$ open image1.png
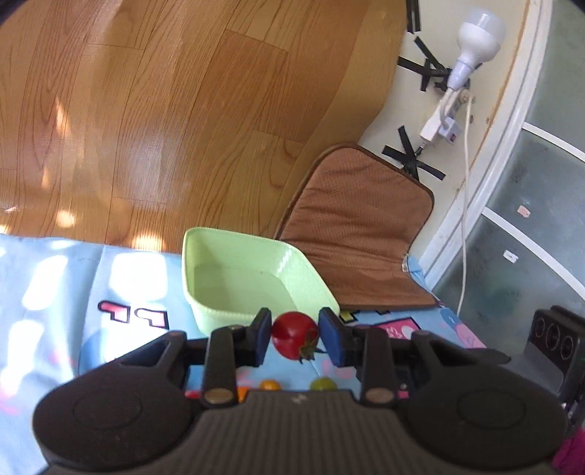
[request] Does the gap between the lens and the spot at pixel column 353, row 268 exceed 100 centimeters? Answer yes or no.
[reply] No
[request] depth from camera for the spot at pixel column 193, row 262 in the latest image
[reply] ~34.7 centimeters
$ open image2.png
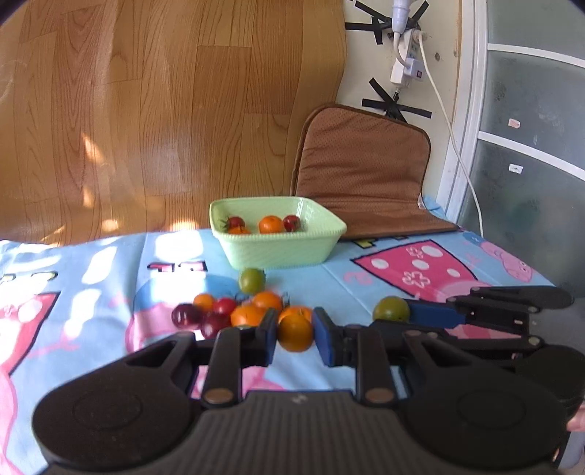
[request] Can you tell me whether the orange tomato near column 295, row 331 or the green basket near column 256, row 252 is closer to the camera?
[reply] The orange tomato
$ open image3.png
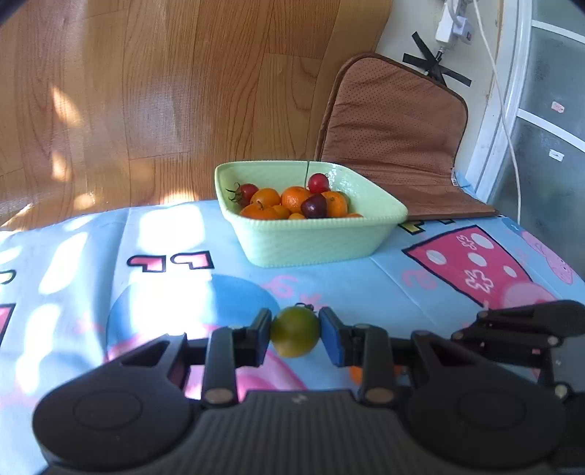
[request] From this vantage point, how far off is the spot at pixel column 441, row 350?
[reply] ~8.2 centimeters
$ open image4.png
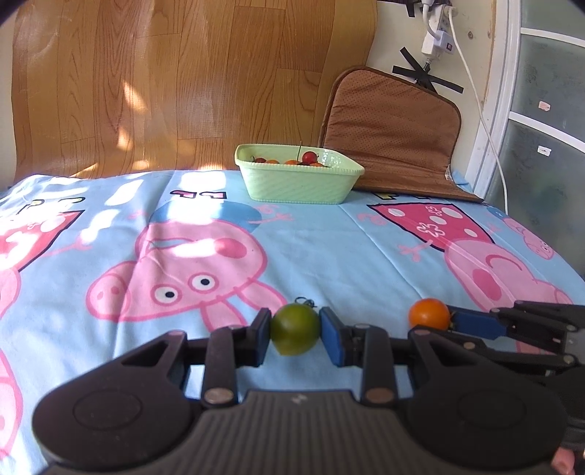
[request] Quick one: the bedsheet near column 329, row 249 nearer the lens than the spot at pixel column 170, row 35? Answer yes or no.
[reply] Yes
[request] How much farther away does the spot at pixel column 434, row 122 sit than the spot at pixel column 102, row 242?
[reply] ~31.9 centimeters
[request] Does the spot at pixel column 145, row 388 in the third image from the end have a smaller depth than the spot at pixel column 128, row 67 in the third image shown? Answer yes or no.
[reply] Yes
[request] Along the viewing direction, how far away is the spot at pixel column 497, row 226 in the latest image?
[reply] ~40.5 centimeters
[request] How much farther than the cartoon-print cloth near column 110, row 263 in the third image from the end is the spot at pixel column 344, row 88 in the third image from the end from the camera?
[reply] ~17.3 centimeters
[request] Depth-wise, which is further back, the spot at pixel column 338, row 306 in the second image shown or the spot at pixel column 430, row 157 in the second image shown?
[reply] The spot at pixel column 430, row 157 in the second image shown
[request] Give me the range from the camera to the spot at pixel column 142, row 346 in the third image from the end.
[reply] ~19.8 centimeters
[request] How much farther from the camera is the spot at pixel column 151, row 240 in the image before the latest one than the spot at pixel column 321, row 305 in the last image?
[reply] 4.3 centimeters
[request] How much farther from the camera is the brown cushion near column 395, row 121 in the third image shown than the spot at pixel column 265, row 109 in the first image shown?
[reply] 8.1 centimeters
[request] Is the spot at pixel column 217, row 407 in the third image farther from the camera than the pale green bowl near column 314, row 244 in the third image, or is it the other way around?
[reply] The pale green bowl near column 314, row 244 in the third image
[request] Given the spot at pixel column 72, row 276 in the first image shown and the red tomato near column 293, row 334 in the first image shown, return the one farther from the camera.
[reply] The spot at pixel column 72, row 276 in the first image shown
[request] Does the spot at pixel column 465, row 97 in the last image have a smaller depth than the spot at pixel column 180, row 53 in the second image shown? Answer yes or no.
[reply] No
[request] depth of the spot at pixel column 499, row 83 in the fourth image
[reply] ~48.5 centimeters
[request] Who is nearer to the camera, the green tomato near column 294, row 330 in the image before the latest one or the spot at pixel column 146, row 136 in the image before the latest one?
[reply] The green tomato near column 294, row 330 in the image before the latest one
